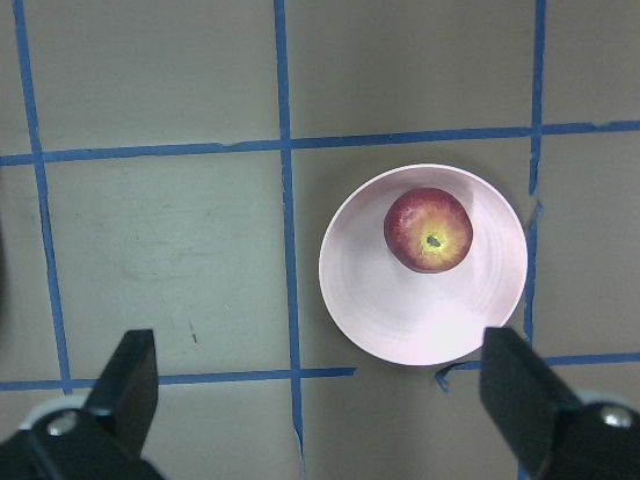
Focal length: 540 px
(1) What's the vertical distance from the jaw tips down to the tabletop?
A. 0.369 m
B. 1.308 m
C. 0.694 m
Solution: A
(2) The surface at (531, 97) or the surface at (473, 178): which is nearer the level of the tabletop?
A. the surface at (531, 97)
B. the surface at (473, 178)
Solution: A
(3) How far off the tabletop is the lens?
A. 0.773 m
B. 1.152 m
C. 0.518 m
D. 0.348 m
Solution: C
